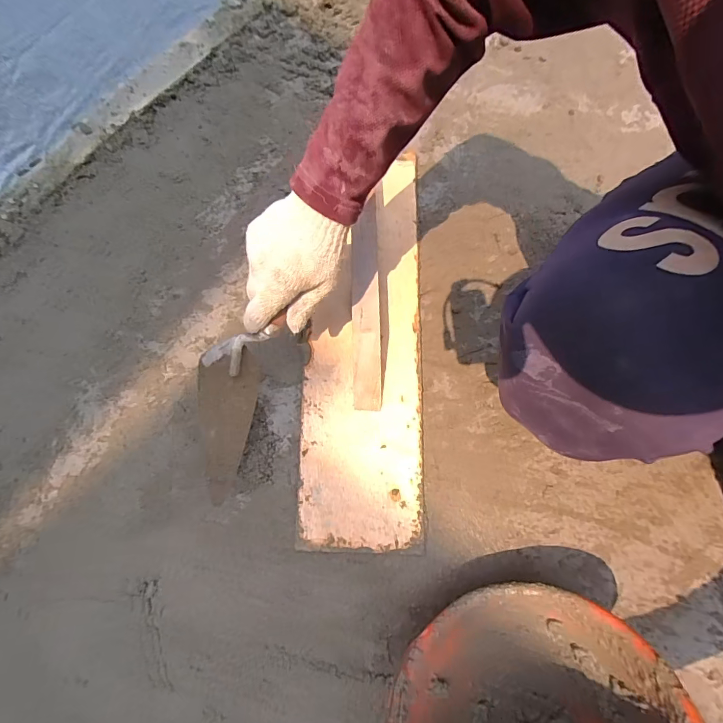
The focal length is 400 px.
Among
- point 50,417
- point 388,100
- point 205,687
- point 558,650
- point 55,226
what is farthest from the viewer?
point 55,226

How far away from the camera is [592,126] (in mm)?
653

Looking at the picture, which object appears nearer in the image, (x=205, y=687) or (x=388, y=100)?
(x=388, y=100)

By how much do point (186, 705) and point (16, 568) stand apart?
0.829 feet

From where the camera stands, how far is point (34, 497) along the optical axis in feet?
1.626

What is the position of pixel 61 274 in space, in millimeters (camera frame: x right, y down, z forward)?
(-413, -119, 565)

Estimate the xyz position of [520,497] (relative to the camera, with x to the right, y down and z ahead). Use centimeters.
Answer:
(19.9, 17.1, 49.9)

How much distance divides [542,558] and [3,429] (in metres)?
0.688

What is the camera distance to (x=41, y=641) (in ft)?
1.485

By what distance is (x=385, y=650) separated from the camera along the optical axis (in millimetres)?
456

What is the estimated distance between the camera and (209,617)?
46.1 centimetres

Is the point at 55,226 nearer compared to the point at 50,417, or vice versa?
the point at 50,417

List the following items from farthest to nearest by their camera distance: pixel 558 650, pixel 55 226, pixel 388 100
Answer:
pixel 55 226 > pixel 558 650 > pixel 388 100

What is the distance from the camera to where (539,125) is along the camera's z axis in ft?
2.148

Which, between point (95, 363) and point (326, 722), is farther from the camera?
point (95, 363)

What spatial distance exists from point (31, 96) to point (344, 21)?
50.6 centimetres

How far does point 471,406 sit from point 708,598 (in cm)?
35.6

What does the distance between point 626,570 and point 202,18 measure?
1.052 m

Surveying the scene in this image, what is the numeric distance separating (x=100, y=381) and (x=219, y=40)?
591mm

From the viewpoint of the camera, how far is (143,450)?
0.511 m

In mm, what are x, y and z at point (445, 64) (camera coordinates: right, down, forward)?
(63, -221, 303)

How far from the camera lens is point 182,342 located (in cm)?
55.1

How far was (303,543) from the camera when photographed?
1.559 ft
